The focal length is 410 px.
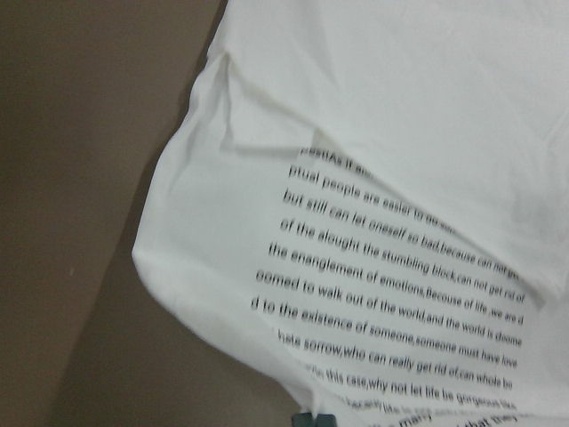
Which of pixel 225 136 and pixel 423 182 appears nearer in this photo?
pixel 225 136

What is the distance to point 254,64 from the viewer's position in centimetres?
26.0

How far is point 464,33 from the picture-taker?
0.313m

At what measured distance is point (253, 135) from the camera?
0.838ft

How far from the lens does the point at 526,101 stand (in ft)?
1.031

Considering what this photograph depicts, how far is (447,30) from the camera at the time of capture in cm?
31.0

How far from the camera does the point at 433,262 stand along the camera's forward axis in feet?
0.922

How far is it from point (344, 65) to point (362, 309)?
0.161 m

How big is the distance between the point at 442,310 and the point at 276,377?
13.3cm

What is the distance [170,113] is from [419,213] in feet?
0.568

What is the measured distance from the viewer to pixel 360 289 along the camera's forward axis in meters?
0.265

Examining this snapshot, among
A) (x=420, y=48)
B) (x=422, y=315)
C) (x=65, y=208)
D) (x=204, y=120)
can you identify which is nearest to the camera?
(x=65, y=208)

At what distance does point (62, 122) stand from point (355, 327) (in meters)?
0.213

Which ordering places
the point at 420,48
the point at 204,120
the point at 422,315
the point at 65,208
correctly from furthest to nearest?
the point at 420,48 > the point at 422,315 > the point at 204,120 > the point at 65,208

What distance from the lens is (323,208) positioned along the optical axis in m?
0.266

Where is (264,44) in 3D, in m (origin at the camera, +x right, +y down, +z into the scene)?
(-0.013, -0.110, 0.266)

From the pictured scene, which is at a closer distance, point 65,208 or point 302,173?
point 65,208

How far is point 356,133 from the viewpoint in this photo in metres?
0.273

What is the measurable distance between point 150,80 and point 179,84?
0.017 m

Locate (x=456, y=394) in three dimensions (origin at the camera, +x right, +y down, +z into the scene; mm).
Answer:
(111, 116, 268)

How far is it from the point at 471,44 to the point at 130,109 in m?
0.252

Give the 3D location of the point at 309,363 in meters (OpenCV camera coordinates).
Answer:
(0.015, 0.087, 0.245)
